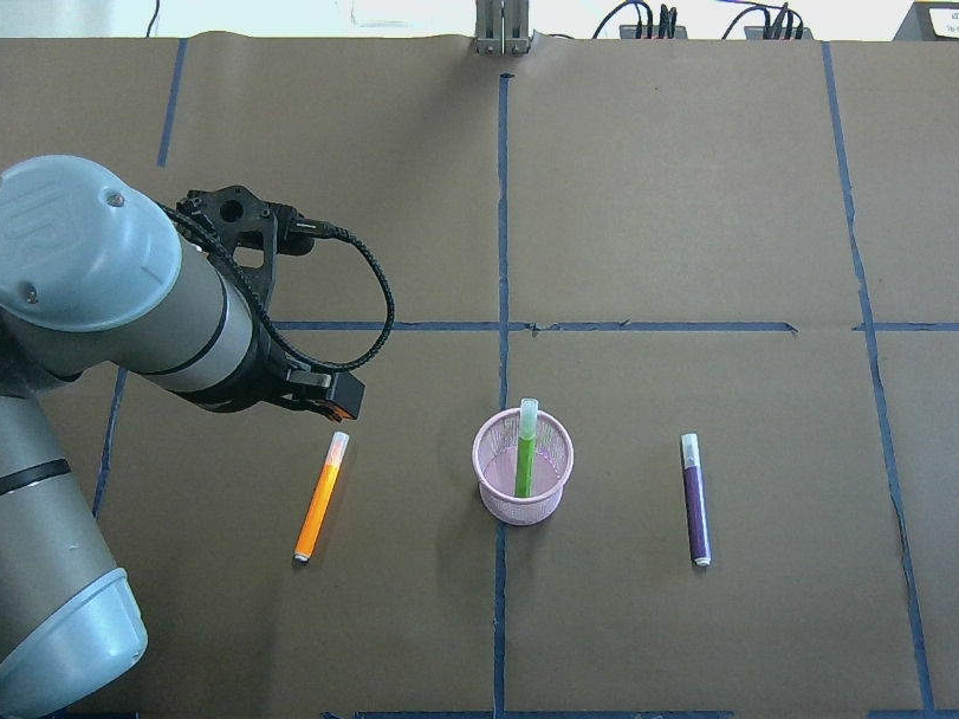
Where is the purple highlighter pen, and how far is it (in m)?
(691, 444), 0.852 m
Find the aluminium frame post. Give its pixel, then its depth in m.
(501, 27), 0.992 m
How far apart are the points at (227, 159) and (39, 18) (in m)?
0.488
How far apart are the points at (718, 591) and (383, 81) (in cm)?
72.0
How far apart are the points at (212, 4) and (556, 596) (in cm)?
99.4
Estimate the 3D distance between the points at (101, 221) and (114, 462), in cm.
55.0
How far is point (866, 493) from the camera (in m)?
0.832
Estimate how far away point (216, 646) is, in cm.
77.4
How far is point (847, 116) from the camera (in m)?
1.001
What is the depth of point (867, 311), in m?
0.906
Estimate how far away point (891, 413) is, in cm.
86.3
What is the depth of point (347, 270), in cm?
92.4
